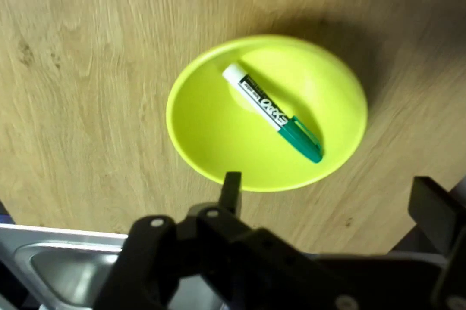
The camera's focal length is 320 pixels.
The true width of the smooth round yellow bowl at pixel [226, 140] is 16.4 centimetres.
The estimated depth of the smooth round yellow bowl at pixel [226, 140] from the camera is 32.7 centimetres.
